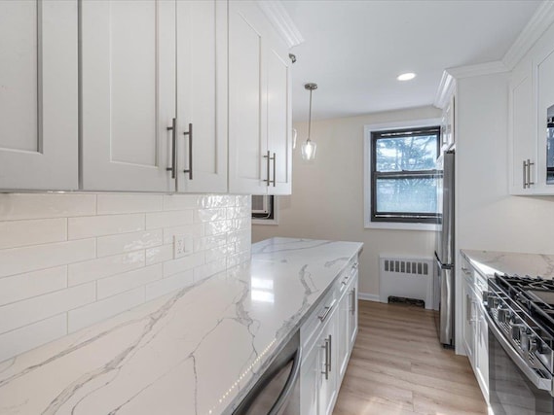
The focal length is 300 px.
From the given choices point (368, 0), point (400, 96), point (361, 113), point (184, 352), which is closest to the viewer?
point (184, 352)

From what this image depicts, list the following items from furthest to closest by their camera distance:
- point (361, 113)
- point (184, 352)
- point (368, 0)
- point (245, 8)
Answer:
point (361, 113), point (368, 0), point (245, 8), point (184, 352)

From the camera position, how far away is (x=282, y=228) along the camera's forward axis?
4.58 metres

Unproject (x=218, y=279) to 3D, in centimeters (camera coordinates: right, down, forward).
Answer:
(-31, 39, 162)

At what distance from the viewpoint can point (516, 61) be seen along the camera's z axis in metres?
2.31

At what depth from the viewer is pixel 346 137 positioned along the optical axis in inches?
165

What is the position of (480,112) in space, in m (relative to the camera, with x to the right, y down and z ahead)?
(1.76, -0.82, 2.58)

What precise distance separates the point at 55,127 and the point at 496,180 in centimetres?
304

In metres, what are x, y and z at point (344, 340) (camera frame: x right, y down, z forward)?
(0.48, 0.96, 2.14)

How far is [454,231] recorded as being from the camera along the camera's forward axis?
2.66 m

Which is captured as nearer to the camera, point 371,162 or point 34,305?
point 34,305

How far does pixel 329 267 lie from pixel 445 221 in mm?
1420

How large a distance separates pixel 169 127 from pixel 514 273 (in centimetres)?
217

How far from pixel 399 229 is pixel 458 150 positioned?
58.7 inches

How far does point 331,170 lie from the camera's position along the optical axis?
427 cm

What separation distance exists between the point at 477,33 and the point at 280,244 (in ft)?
7.21

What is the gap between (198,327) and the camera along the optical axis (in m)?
1.03

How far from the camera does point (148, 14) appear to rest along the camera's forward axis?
33.9 inches

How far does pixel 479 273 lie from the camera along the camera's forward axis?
2.00 m

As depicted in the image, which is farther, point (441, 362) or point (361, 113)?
point (361, 113)

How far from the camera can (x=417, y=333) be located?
9.94ft

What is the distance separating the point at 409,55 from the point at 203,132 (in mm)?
2057

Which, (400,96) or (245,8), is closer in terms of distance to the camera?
(245,8)
